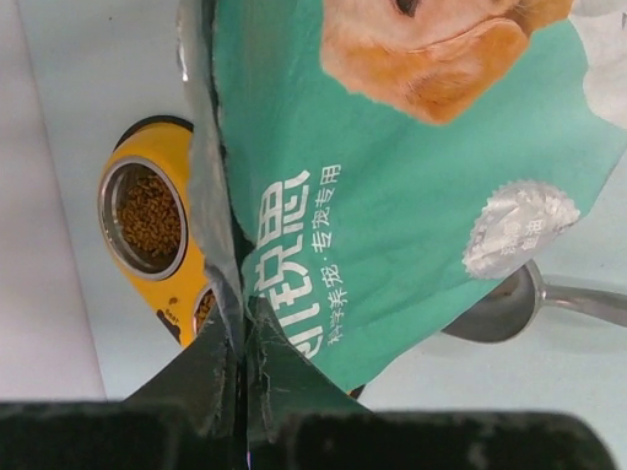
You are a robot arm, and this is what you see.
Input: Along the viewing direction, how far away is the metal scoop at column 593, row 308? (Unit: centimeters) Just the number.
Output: 36.3
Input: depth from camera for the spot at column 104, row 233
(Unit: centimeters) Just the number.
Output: 57.3
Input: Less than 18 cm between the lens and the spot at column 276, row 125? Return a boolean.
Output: True
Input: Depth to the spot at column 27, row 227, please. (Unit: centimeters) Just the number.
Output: 63.9
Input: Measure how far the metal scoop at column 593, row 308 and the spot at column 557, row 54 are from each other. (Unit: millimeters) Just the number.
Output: 233
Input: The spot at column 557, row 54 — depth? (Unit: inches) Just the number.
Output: 7.2
